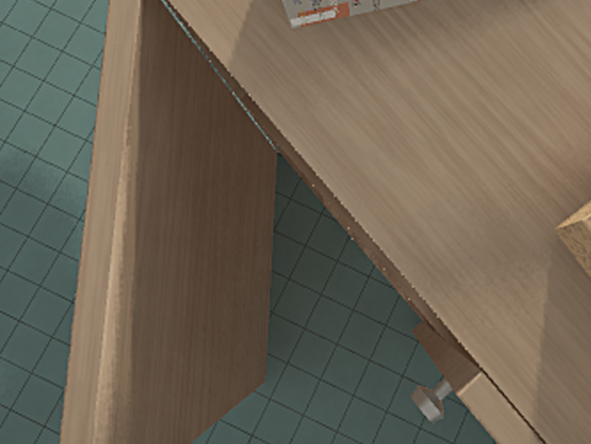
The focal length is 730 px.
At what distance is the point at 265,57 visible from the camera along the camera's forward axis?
0.33 m

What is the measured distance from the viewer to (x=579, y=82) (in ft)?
1.03

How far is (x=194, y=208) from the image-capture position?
0.46m

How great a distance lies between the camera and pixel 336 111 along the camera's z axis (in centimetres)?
32.6

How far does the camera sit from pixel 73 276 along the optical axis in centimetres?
80.9

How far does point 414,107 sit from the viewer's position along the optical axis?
32.2cm

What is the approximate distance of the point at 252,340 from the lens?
2.265 ft
